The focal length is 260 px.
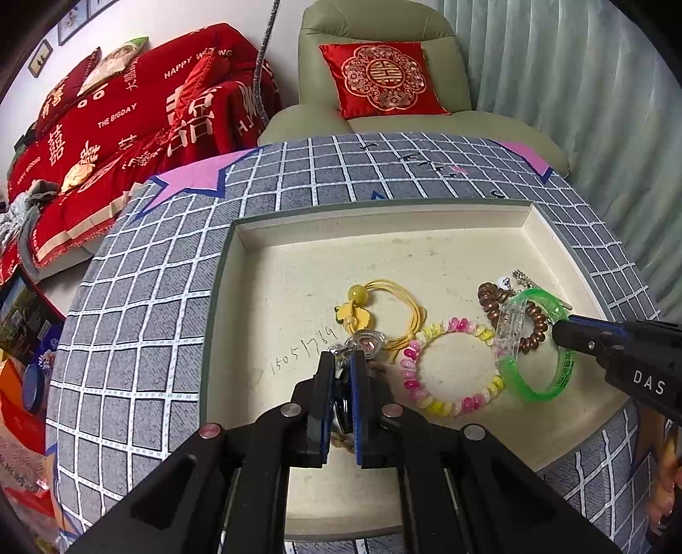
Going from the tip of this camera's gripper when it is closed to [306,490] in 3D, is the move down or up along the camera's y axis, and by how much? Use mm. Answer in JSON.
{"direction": "down", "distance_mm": 74}

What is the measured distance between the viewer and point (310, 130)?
1.820ft

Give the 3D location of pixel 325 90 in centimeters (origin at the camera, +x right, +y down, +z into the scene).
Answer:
(-7.0, -77.4, 79.3)

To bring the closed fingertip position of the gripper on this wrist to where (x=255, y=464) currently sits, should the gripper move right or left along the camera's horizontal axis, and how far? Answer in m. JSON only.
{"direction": "left", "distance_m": 0.022}

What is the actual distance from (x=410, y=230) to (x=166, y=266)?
23.8 cm

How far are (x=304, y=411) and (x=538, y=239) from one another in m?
0.267

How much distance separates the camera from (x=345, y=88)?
0.729 m

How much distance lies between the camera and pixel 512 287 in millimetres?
188

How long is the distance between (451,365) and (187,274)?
0.746 ft

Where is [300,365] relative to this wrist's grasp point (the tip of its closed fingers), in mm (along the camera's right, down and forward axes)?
(-27, 11, 27)

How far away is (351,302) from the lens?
17.0 centimetres

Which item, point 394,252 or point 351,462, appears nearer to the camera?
point 351,462

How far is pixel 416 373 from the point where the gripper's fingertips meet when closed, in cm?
5.1

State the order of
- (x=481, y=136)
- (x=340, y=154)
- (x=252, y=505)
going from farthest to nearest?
(x=481, y=136) > (x=340, y=154) > (x=252, y=505)

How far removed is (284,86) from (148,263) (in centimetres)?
140.2

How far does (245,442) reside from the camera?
69mm

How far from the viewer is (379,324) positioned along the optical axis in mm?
171

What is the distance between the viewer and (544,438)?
0.116 metres

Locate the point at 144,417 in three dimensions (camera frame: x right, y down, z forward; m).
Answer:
(-0.144, 0.091, 0.132)

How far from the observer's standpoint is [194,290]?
0.198 m

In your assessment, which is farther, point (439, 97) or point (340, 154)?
point (439, 97)

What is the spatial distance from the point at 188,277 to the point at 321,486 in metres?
0.198

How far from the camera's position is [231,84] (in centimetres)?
60.5

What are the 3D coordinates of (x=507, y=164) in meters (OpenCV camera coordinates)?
(0.272, -0.212, 0.340)

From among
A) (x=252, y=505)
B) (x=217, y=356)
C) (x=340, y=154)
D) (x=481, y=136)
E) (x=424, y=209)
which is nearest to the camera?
(x=252, y=505)

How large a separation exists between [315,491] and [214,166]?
422 mm
